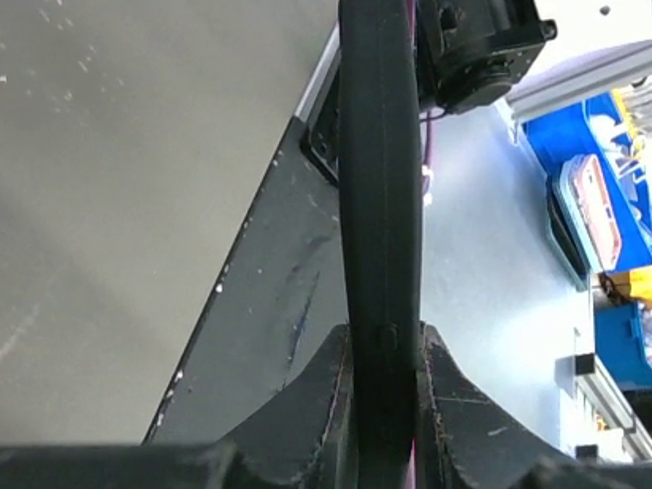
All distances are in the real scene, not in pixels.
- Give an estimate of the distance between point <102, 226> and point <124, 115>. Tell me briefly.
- Around 2.4 in.
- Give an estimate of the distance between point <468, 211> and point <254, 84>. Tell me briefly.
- Around 11.6 in.
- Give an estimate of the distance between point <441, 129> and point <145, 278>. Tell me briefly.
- Around 15.6 in.
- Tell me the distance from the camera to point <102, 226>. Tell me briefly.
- That's 11.5 in.
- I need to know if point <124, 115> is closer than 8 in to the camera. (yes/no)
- no
